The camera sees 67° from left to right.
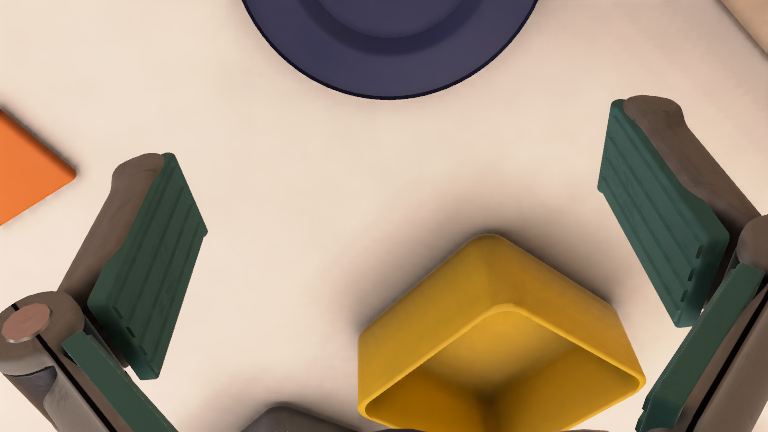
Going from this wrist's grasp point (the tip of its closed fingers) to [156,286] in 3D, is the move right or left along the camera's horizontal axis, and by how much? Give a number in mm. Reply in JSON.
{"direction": "left", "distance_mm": 48}

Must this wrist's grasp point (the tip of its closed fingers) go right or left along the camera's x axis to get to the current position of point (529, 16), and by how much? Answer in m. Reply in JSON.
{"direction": "right", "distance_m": 0.039}

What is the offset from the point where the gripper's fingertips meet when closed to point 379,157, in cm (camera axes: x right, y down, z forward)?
(-0.4, -0.9, 6.9)

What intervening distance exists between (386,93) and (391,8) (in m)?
0.03

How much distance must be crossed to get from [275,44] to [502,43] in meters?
0.07

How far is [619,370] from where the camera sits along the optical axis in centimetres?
24.9

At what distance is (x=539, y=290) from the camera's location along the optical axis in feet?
0.72

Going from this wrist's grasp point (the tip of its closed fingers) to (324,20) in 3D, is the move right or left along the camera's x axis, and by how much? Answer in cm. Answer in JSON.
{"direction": "left", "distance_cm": 1.9}

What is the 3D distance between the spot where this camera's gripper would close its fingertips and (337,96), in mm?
62

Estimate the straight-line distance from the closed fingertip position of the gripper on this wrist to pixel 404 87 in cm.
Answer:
5.1

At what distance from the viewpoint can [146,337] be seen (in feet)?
0.36

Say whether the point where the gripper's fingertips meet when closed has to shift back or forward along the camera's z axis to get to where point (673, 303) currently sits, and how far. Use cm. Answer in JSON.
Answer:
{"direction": "back", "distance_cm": 2.9}

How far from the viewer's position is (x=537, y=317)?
0.20 meters

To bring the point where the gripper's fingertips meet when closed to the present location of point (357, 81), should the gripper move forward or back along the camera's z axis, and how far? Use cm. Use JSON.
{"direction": "forward", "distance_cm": 4.1}

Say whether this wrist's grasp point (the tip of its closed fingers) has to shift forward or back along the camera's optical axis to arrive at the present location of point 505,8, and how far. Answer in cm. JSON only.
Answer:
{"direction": "forward", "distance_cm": 2.8}

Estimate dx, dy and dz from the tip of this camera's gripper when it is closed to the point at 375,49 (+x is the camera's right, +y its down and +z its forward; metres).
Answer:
(-0.005, -0.038, 0.035)

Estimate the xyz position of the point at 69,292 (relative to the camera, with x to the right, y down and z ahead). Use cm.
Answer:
(-5.5, 1.3, 10.1)

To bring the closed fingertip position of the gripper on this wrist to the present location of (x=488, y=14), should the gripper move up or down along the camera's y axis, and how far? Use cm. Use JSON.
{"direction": "up", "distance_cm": 4.6}

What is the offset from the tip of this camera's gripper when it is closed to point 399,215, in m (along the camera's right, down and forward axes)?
(0.004, 0.011, 0.088)

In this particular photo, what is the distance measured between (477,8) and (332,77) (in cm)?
4.7
